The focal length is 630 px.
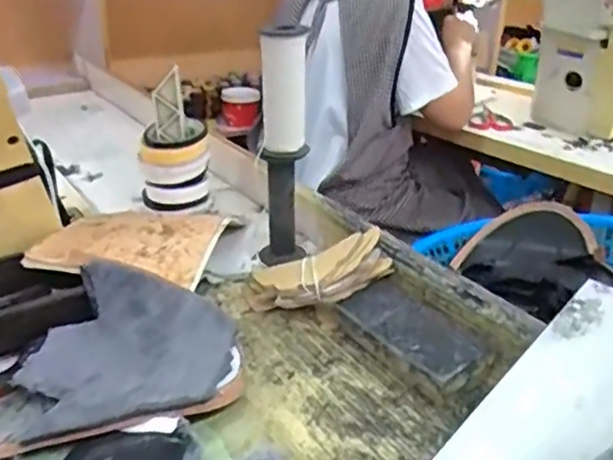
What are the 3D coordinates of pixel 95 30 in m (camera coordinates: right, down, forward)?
(-0.560, -0.530, 1.677)

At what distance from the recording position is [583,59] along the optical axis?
1.275m

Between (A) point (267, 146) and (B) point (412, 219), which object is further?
(B) point (412, 219)

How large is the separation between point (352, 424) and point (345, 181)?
78.9cm

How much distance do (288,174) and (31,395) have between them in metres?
0.362

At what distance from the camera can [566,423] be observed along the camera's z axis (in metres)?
0.458

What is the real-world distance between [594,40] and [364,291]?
34.29 inches

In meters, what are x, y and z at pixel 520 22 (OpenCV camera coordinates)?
(0.831, -0.806, 2.453)

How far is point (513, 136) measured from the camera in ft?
4.496

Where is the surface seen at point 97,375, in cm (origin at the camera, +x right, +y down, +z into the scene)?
(-19.2, 13.4, 58.1)

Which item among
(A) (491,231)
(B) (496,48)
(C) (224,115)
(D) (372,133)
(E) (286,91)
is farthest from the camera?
(B) (496,48)

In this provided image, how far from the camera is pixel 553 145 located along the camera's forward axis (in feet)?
4.347

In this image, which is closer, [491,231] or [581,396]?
[581,396]

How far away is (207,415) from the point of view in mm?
556

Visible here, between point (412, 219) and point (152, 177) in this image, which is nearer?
point (152, 177)

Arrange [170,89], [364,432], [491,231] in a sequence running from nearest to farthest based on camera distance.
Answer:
[364,432] < [170,89] < [491,231]

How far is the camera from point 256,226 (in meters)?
0.873

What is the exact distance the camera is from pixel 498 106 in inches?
60.29

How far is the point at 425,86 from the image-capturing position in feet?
4.042

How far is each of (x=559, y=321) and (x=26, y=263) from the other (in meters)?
0.543

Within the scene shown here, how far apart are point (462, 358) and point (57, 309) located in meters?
0.412

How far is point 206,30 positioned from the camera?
1.869 meters

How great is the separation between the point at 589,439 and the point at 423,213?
0.936 metres
